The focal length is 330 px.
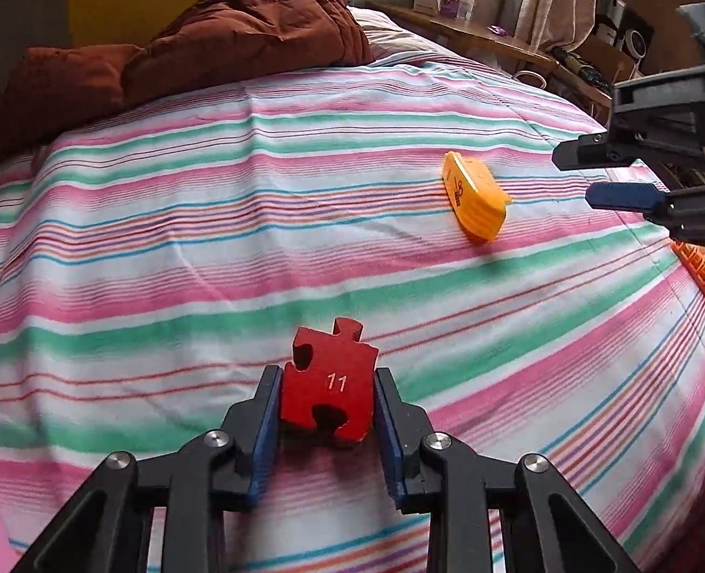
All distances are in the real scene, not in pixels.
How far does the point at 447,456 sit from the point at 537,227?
200mm

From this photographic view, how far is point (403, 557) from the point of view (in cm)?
8.6

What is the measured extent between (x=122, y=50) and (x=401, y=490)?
16.60 inches

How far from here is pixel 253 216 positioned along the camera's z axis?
0.571 feet

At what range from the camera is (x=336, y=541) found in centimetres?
8.8

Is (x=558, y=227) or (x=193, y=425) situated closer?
(x=193, y=425)

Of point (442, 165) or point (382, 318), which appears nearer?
point (382, 318)

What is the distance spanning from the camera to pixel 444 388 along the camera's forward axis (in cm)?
13.1

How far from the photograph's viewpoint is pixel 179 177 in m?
0.188

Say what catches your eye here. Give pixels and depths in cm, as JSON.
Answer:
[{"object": "brown quilt", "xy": [220, 37], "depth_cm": 24.8}, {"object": "striped bedspread", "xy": [166, 259], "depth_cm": 14.9}]

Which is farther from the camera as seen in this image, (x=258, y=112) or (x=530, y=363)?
(x=258, y=112)

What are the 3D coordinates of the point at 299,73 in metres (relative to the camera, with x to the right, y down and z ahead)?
(-0.055, -0.245, 0.321)

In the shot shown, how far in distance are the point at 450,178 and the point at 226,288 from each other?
6.24 inches

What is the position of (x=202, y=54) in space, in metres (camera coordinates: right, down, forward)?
(-0.144, -0.235, 0.246)

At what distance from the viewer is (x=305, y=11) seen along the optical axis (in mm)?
311

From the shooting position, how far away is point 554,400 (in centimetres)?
13.2

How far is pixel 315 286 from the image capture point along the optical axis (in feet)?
0.501

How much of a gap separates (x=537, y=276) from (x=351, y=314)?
120 mm
